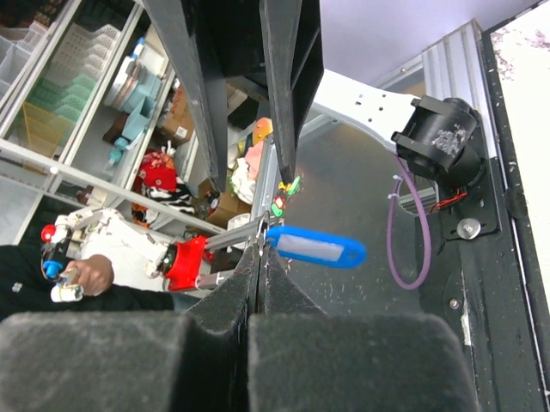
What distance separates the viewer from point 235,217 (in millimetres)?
2142

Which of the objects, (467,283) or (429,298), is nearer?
(467,283)

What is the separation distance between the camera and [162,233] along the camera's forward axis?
2265 mm

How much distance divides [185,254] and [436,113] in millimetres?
779

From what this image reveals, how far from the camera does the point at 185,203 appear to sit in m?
2.038

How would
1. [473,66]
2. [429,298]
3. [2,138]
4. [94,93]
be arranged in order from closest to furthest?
1. [429,298]
2. [473,66]
3. [2,138]
4. [94,93]

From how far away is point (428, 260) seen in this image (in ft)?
1.533

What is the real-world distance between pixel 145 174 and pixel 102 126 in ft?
1.878

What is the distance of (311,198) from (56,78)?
1952 millimetres

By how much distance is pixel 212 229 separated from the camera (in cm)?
214.0

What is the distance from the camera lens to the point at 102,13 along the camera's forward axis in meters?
2.231

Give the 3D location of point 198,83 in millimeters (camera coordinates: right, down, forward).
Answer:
(-32, -50, 136)

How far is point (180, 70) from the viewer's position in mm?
135

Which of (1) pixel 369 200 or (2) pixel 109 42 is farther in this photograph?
(2) pixel 109 42

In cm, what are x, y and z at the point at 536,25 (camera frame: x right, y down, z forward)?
(37.7, -26.6, 48.6)

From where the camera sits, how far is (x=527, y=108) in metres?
0.450

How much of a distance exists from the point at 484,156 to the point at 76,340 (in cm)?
53.5

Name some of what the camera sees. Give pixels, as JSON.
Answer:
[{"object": "keyring", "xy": [259, 230]}]
